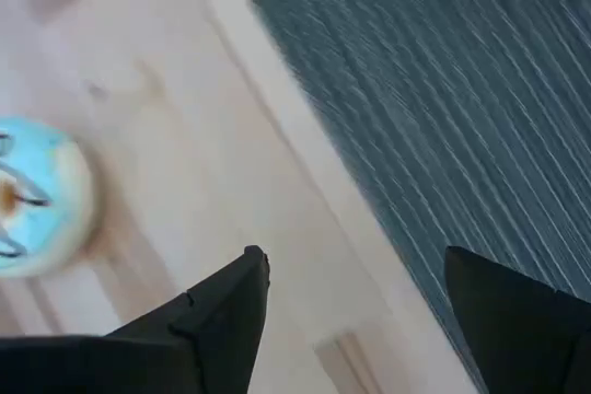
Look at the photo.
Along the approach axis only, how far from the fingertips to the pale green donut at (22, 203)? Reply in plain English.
The forward distance from the fingertips along the gripper's axis to the pale green donut at (22, 203) is 2.5in.
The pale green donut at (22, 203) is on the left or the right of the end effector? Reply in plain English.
To line up with the pale green donut at (22, 203), the gripper must shift left.
